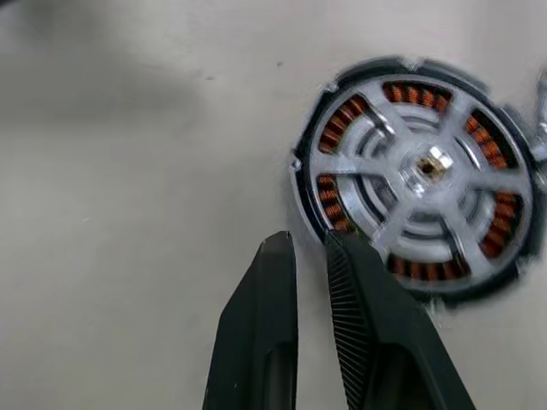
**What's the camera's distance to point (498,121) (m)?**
0.130 m.

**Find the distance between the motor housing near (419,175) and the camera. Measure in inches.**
4.6 in.

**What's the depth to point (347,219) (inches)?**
4.6 in.

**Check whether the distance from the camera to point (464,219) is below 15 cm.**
Yes.

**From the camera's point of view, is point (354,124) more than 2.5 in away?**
Yes.

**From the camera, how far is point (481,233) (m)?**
0.119 m.

